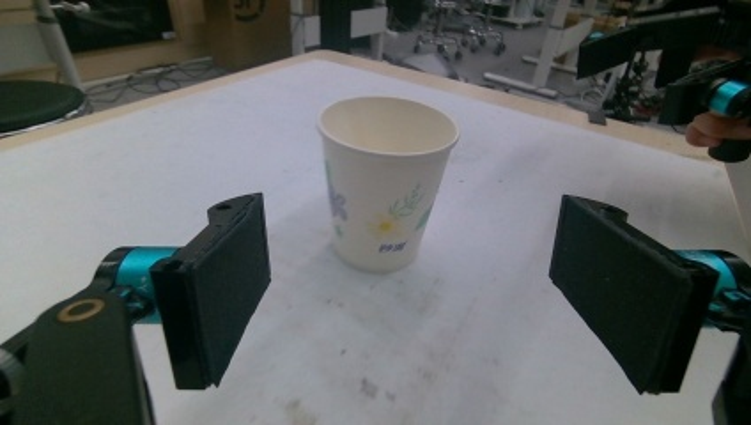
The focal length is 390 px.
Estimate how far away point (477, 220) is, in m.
0.267
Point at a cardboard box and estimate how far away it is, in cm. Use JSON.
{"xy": [248, 34], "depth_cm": 232.7}
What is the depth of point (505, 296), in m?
0.213
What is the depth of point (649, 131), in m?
0.436
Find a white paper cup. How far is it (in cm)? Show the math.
Pixel: (390, 137)
Edges: (388, 98), (388, 270)
Apparent size = 270 - 98 = 172 px
Real size ≈ 9.8 cm
Distance from the camera = focal length * real size / apparent size = 390 * 9.8 / 172 = 22.2 cm
